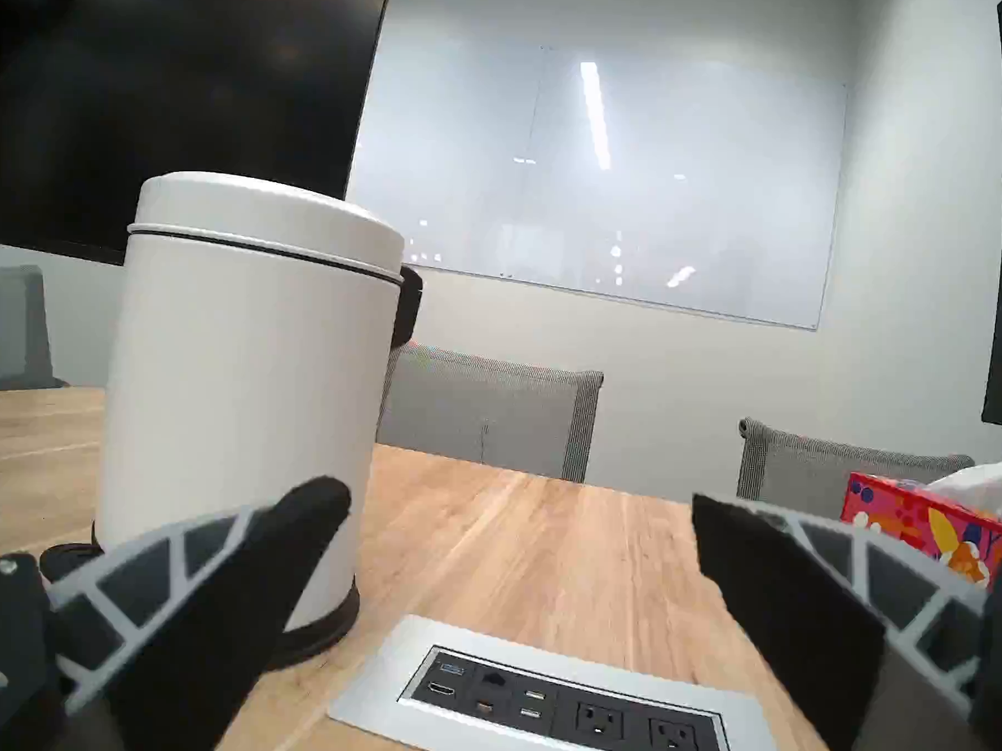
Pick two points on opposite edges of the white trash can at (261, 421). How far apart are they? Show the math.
True size ≈ 15.2 cm
Opposite edges: (106, 400), (374, 437)
Apparent size = √((374 − 106)² + (437 − 400)²) = 271 px
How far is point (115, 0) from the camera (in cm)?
43.7
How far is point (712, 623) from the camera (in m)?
0.436
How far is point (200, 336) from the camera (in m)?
0.260
